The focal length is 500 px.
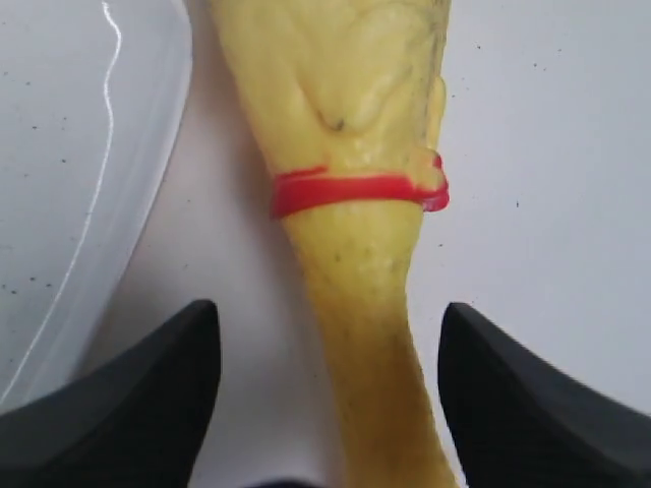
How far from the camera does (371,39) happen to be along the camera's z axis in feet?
0.37

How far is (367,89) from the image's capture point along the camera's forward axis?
0.11m

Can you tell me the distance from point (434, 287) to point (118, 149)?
11.5 centimetres

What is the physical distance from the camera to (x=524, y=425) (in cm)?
7.6

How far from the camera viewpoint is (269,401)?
0.16 meters

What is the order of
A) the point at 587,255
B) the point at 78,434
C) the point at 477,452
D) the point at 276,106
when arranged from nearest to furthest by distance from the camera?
the point at 78,434, the point at 477,452, the point at 276,106, the point at 587,255

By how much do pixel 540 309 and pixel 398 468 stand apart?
8.6 cm

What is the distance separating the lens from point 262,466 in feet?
0.51

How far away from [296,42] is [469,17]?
0.11 m

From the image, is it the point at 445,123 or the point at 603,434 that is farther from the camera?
the point at 445,123

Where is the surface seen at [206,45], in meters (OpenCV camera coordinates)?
(-0.041, -0.062, 0.175)

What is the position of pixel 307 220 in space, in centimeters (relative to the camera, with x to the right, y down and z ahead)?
(-0.4, -0.1, 12.1)

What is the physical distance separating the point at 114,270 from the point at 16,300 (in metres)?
0.03

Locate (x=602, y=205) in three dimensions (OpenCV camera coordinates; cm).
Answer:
(10.3, -0.6, 18.7)

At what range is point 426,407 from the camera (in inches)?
4.87

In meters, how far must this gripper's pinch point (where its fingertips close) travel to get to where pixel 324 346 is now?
0.009

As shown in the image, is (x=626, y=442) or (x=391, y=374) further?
(x=391, y=374)

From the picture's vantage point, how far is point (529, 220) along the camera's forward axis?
7.15 inches

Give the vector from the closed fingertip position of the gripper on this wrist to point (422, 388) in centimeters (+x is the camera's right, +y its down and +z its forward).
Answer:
(2.3, 0.7, 0.4)

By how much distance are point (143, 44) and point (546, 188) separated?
152 mm

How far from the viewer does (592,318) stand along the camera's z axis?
7.02 inches

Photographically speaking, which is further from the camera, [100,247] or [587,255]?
[587,255]

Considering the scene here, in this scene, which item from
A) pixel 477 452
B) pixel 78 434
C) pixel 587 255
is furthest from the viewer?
pixel 587 255

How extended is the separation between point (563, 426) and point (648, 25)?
20.1cm

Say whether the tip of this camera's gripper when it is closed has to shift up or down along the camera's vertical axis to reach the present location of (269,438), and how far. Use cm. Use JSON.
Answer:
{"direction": "down", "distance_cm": 3.3}

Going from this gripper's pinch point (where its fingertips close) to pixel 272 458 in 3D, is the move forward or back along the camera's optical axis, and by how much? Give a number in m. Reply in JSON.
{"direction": "forward", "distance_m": 0.035}

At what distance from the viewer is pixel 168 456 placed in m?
0.09
